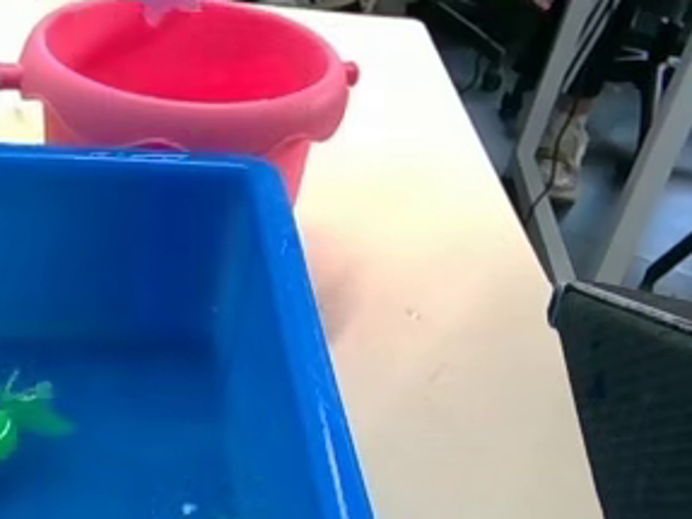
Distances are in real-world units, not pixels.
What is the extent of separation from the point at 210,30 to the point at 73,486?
20.6 centimetres

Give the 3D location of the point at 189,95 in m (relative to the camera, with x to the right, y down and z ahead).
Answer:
(-0.064, -0.066, 0.386)

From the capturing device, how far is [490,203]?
0.483 meters

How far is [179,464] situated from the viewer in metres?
0.263

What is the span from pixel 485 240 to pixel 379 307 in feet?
0.281

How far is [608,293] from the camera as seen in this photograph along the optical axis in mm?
94

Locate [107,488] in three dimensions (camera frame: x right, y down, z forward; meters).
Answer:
(-0.065, 0.063, 0.250)

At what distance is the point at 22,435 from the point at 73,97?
0.358 ft

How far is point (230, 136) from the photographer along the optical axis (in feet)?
0.982

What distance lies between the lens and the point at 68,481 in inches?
9.77

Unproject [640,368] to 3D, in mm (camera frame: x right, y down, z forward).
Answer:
(25, 10, 87)

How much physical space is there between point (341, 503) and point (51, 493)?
0.099 meters

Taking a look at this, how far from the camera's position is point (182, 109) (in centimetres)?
29.6

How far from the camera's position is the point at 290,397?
213 millimetres

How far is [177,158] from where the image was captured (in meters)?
0.286

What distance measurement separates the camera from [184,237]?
292 millimetres
